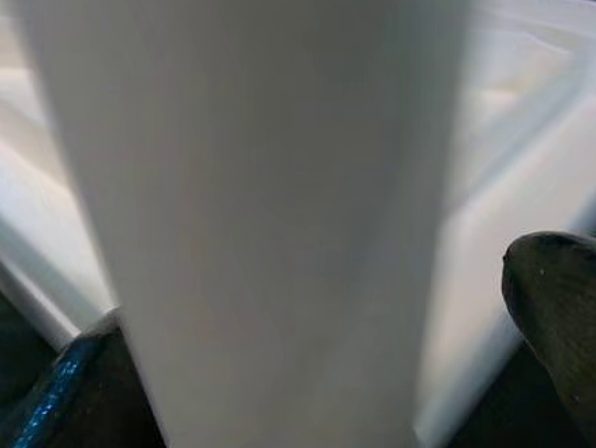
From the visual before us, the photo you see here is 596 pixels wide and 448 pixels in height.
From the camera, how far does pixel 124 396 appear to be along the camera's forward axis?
70mm

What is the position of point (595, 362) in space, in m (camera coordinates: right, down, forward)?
(0.040, 0.019, 0.074)

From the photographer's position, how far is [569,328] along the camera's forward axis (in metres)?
0.080

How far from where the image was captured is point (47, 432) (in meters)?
0.061

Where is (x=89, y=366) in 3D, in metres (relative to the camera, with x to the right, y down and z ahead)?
(-0.026, 0.018, 0.068)

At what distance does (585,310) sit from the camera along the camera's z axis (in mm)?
76

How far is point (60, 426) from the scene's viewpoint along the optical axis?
6.2 cm

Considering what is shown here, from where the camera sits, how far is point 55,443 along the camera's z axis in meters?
0.061

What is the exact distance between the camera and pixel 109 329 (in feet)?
0.235

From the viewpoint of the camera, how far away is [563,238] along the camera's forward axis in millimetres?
88

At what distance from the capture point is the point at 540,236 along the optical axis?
9.4 centimetres

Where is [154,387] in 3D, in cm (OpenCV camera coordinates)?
(-1.8, 2.1, 7.0)
